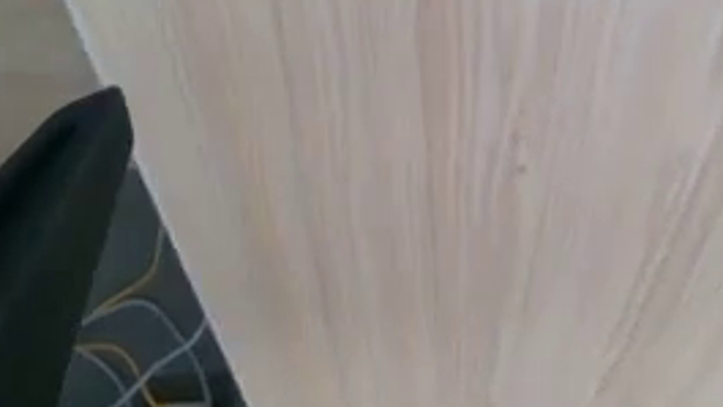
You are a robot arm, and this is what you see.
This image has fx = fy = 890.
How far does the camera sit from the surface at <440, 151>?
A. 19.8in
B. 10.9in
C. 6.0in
A
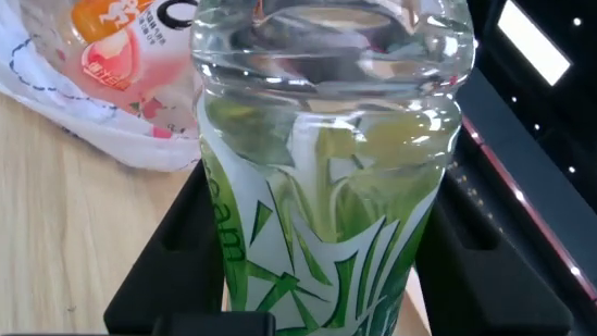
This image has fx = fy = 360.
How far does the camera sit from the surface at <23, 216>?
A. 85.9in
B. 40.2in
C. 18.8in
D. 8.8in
D
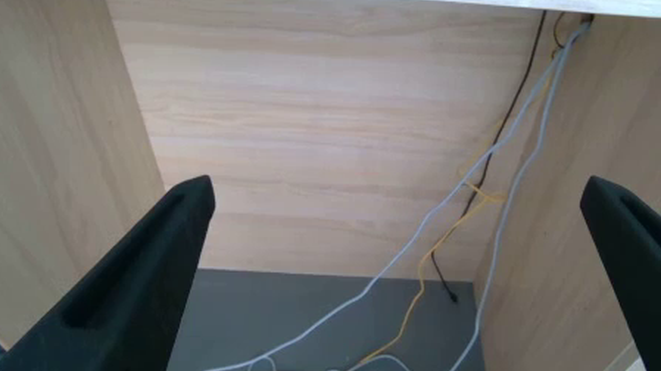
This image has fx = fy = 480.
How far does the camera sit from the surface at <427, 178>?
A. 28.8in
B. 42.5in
B
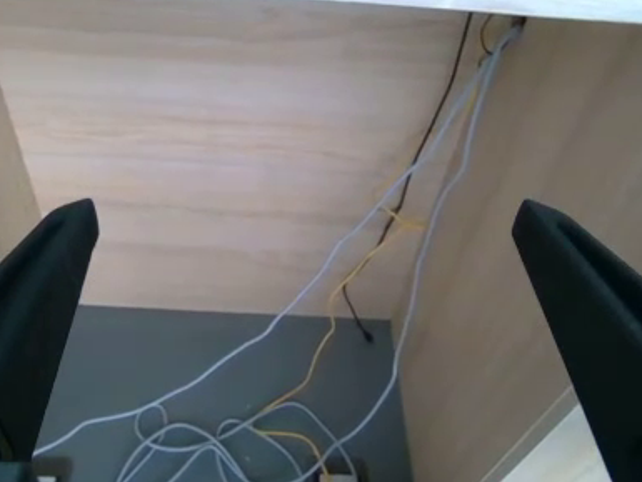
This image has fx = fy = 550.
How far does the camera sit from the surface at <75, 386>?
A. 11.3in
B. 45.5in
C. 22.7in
B
